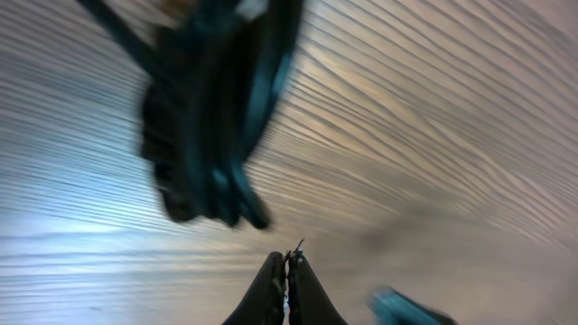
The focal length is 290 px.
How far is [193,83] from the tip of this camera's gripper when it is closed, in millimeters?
117

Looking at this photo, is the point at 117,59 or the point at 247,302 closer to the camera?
the point at 247,302

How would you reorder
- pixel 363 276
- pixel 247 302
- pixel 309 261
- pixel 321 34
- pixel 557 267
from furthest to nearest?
1. pixel 557 267
2. pixel 363 276
3. pixel 309 261
4. pixel 321 34
5. pixel 247 302

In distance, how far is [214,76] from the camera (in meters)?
0.164

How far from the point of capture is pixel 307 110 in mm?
205

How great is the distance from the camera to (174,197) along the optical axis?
0.202 meters

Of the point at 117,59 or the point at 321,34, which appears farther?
the point at 321,34

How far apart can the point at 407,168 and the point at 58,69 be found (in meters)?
0.263

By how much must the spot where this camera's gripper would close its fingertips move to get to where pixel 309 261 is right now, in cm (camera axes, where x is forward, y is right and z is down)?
(19.4, 2.0, 6.3)

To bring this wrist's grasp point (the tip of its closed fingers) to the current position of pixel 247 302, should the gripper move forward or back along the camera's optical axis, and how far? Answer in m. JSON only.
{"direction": "back", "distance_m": 0.034}

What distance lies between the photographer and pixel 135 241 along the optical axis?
21.0 cm

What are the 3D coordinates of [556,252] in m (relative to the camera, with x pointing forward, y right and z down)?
(0.518, 0.476, 0.159)

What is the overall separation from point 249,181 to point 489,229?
1.157 feet

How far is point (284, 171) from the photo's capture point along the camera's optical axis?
0.224 m

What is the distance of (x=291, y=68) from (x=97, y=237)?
0.573 feet

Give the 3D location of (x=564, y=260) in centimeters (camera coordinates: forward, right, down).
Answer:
(55.1, 52.0, 18.5)

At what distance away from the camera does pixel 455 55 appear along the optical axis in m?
0.226

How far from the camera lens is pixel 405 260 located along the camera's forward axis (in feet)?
1.156

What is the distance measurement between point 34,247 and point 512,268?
2.056 ft

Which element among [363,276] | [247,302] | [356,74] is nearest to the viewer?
[247,302]

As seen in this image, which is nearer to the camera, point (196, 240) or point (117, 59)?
point (117, 59)

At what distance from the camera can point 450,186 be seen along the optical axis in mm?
309

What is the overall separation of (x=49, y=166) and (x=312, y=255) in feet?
0.717

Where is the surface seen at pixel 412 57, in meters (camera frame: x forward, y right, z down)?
(0.213, 0.090, -0.077)

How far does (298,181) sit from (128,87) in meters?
0.133

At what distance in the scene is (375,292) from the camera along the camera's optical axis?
1.198 feet

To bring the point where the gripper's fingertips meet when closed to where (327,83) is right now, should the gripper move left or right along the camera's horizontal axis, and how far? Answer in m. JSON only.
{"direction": "right", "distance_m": 0.027}
